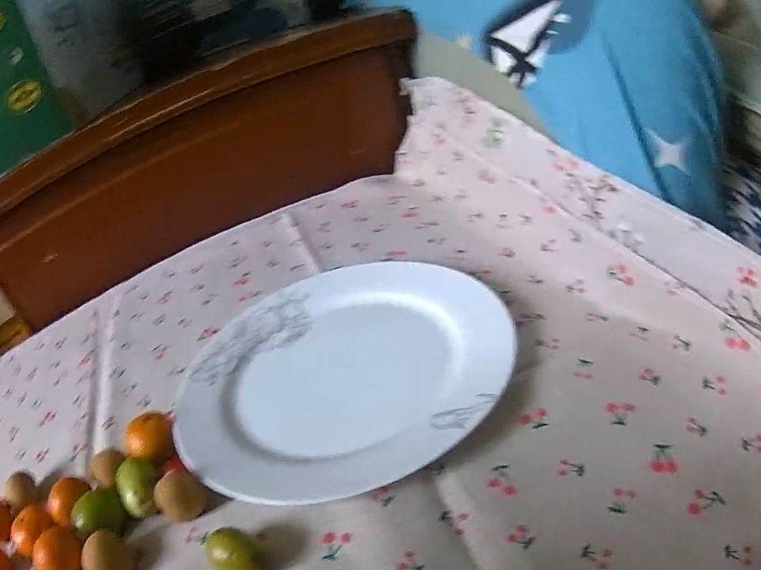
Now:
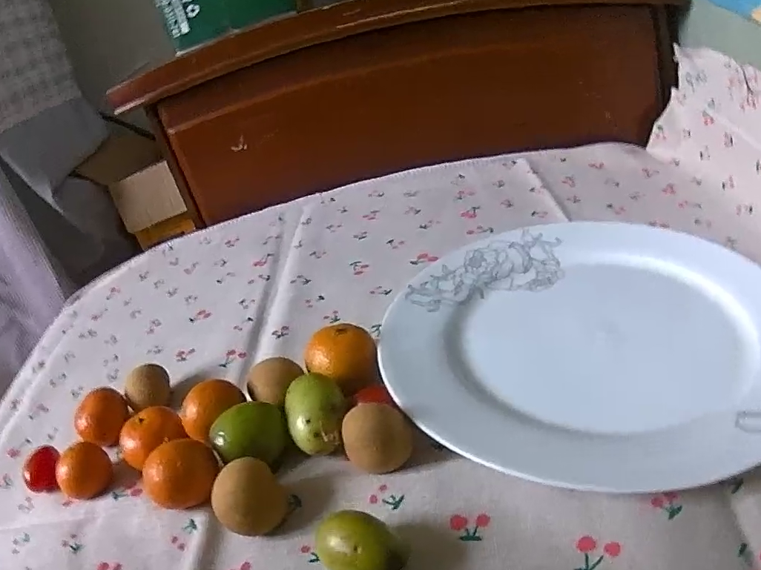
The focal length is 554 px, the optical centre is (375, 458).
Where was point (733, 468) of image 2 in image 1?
[427, 459]
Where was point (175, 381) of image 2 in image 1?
[39, 480]
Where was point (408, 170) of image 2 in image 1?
[195, 243]
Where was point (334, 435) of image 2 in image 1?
[152, 501]
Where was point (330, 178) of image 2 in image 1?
[132, 265]
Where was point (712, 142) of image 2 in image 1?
[444, 160]
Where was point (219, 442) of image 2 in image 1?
[79, 524]
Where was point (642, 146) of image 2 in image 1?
[391, 173]
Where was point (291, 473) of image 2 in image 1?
[132, 534]
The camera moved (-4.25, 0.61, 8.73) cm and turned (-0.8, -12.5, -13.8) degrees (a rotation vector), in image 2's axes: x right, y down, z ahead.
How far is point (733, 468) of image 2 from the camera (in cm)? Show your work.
Same point in image 1: (427, 459)
Lens distortion: too large to triangulate
Depth by eye ~ 15.6 cm
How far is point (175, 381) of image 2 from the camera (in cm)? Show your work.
Same point in image 1: (39, 480)
Lens distortion: too large to triangulate
Depth by eye ~ 30.7 cm
